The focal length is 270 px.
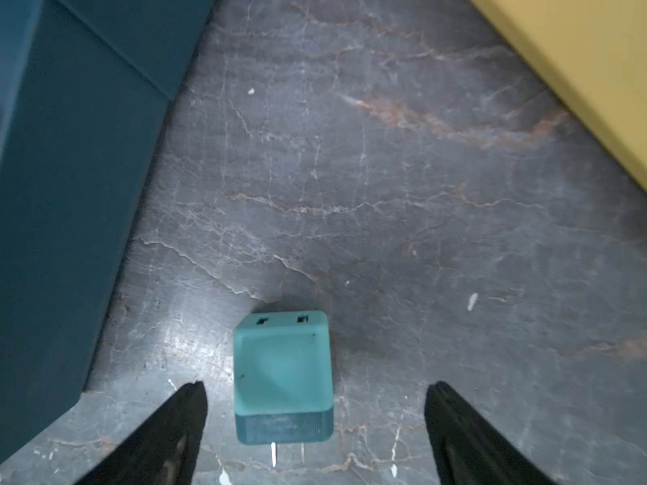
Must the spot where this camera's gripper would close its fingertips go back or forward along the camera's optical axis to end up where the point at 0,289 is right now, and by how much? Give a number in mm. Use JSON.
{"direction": "back", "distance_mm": 21}

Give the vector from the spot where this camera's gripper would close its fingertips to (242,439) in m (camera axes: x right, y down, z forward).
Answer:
(-0.031, 0.025, 0.015)

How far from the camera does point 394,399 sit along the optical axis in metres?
0.138

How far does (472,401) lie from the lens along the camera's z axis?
0.140 meters

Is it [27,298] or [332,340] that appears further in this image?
[332,340]

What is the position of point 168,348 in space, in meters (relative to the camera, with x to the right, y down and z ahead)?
(-0.077, 0.049, 0.133)

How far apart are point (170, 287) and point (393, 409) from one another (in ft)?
0.411

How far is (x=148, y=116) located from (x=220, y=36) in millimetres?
51

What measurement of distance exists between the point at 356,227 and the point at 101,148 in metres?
0.105

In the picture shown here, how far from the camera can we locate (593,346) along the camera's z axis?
14.1 cm

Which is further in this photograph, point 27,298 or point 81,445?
point 81,445

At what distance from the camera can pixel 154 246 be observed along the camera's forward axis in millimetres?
130

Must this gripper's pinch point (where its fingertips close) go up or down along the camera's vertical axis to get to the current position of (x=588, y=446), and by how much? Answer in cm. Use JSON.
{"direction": "down", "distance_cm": 4.7}

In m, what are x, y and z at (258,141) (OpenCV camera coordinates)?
(-0.032, -0.045, 0.129)

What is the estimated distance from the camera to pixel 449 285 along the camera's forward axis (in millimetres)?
137

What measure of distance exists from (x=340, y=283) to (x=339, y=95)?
0.085 m

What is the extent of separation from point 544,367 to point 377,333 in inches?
3.41

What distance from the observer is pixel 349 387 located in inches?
5.40

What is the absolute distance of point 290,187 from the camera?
13.1 cm

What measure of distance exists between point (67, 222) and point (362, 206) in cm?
11.5

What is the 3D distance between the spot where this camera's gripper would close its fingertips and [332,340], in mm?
41

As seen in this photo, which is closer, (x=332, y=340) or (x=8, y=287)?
(x=8, y=287)

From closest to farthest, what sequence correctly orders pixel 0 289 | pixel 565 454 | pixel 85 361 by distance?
pixel 0 289 → pixel 85 361 → pixel 565 454

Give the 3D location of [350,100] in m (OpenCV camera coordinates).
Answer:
(0.013, -0.063, 0.130)

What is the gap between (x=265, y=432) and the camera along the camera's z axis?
110 millimetres

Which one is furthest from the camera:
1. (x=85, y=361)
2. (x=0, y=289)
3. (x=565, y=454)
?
(x=565, y=454)

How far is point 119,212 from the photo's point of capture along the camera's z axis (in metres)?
0.113
